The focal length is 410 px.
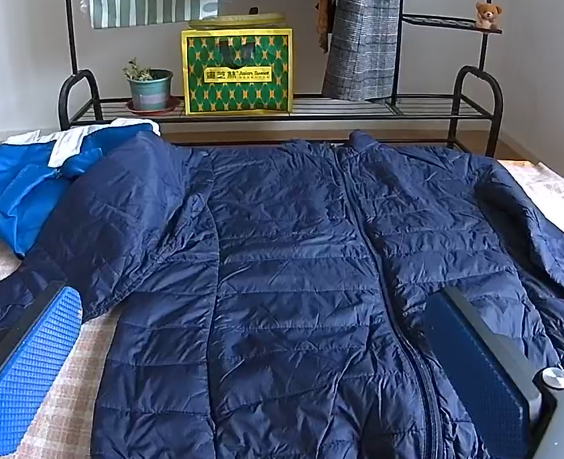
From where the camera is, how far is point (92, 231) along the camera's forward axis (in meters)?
0.538

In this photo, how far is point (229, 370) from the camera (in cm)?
40.4

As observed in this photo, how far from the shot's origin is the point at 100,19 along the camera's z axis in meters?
1.099

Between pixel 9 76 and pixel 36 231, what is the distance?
4.852 ft

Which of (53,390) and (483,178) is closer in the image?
(53,390)

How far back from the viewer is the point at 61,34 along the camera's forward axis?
1436 mm

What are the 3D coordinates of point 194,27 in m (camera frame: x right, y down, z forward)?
(-0.284, -0.665, 1.232)

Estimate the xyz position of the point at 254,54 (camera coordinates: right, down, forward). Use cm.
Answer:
(-7.9, -52.7, 117.0)

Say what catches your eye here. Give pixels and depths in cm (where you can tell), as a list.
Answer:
- navy puffer jacket [302, 284]: 52.4 cm
- bright blue garment [27, 196]: 56.9 cm
- bed [60, 391]
- clothes rack [398, 4]: 108.1 cm

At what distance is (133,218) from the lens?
54.5cm

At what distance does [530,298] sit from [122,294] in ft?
1.755

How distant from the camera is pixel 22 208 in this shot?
558 mm

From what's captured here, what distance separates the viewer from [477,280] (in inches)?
20.08

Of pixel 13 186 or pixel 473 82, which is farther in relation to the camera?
pixel 473 82

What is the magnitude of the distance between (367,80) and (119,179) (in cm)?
86.3

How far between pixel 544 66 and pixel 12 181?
1.869 m

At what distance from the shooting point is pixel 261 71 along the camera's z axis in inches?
47.30

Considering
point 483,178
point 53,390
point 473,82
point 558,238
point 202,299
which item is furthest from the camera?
point 473,82
